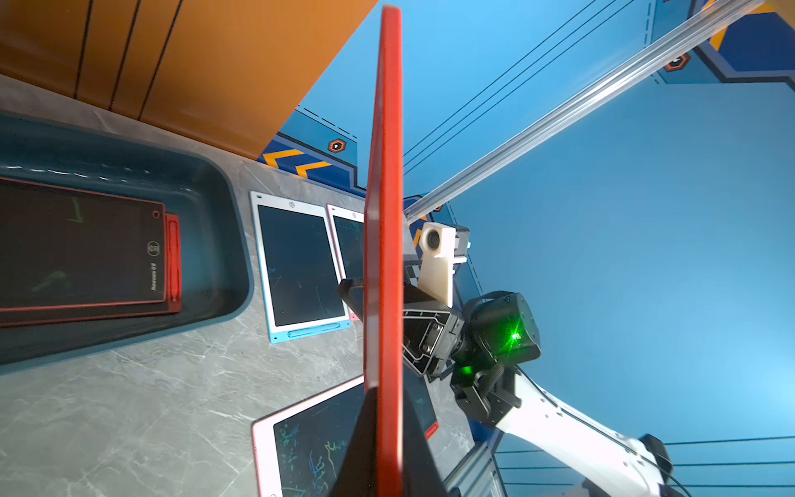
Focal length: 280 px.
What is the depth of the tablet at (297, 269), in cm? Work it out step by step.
Actual size: about 28.0 cm
Opposite edges: (283, 198), (311, 334)
Size in pixels = sqrt((311 - 283)^2 + (334 - 198)^2) = 139 px
Depth = focal length * actual size / size in pixels = 280 * 28.0 / 139 = 56.4 cm
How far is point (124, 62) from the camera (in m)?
0.40
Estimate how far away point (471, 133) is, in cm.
76.8
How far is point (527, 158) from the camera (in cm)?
84.2
